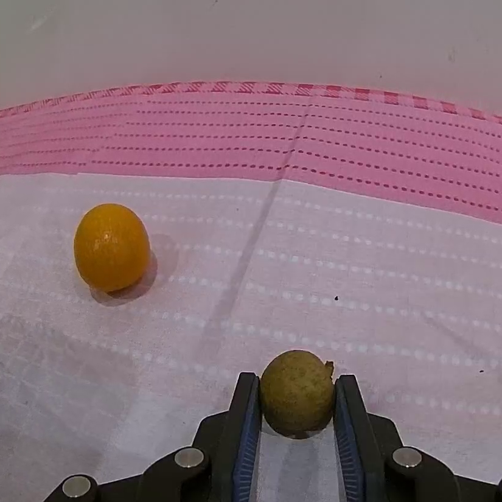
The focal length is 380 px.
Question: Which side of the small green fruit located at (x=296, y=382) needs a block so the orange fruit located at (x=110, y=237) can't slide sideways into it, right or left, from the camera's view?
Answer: left

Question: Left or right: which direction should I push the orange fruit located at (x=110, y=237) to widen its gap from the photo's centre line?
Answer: left

